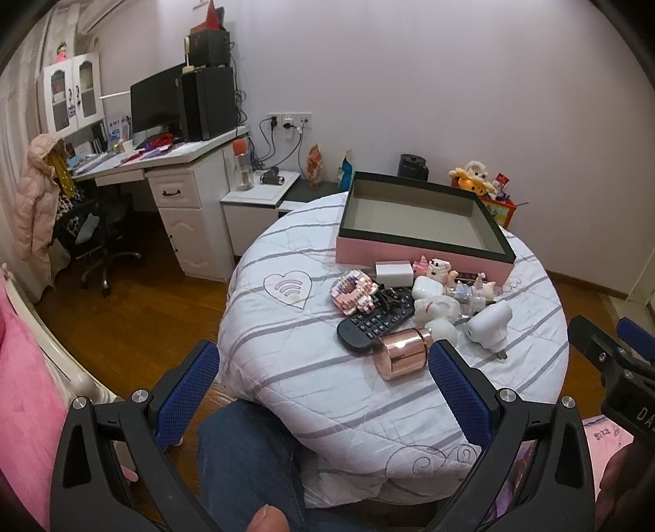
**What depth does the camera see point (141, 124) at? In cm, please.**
Somewhere near 111.2 centimeters.

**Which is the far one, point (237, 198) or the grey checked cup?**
I don't see a grey checked cup.

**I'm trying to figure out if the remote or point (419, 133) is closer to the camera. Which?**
the remote

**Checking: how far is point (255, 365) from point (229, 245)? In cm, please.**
That's roughly 116.6 centimeters.

